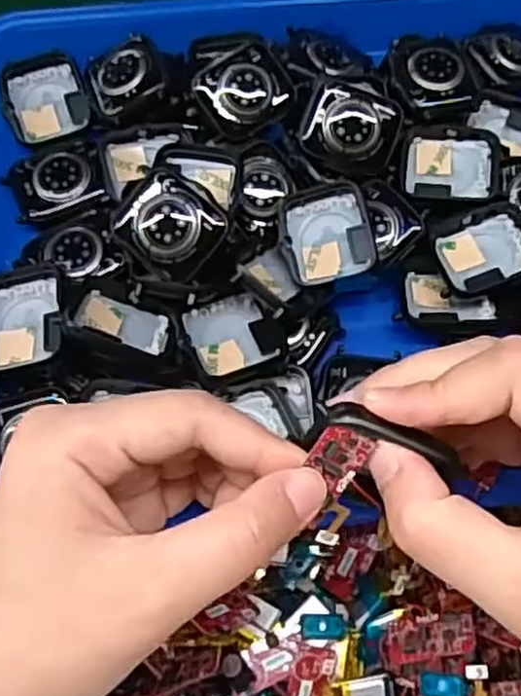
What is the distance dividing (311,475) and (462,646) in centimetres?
8.9

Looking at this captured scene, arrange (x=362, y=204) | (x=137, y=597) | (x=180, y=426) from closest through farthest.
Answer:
(x=137, y=597) < (x=180, y=426) < (x=362, y=204)

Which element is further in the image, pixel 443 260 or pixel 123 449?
pixel 443 260

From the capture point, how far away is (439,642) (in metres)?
0.25

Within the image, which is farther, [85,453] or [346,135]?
[346,135]

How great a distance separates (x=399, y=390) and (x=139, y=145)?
0.19 m

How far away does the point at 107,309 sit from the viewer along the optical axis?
293mm

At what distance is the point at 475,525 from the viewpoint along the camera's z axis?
0.621ft

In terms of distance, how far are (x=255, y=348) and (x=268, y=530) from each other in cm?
10.6

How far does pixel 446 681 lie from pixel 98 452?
13.6cm

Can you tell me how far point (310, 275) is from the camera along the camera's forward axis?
11.79 inches

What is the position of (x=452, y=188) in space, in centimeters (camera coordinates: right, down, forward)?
(8.3, -6.9, 31.2)

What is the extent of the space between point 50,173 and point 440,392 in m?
0.21

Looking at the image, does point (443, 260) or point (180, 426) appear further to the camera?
point (443, 260)

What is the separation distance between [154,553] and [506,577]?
0.09 m

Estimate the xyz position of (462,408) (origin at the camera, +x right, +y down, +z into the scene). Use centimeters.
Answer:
(5.2, 1.5, 19.0)

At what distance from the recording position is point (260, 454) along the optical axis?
8.13 inches

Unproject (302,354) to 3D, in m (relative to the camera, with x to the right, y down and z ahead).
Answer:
(0.017, 0.002, 0.291)

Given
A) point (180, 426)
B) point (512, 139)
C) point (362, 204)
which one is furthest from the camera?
point (512, 139)

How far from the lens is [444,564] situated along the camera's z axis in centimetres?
18.8

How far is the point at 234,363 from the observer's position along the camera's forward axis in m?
0.28

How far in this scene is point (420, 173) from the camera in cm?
31.9

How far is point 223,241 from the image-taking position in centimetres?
27.9
